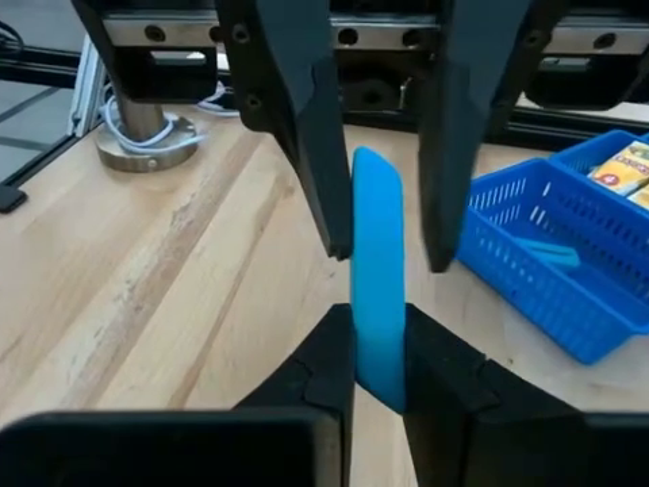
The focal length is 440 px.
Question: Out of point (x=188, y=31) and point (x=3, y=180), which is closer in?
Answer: Point (x=188, y=31)

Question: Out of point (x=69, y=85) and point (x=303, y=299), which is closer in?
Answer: Point (x=303, y=299)

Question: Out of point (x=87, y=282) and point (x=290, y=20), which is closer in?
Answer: Point (x=290, y=20)

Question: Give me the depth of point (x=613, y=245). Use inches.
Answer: Roughly 13.0 inches

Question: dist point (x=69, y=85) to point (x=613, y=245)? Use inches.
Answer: Roughly 25.4 inches

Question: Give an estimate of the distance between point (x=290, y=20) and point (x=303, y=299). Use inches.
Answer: Roughly 8.7 inches

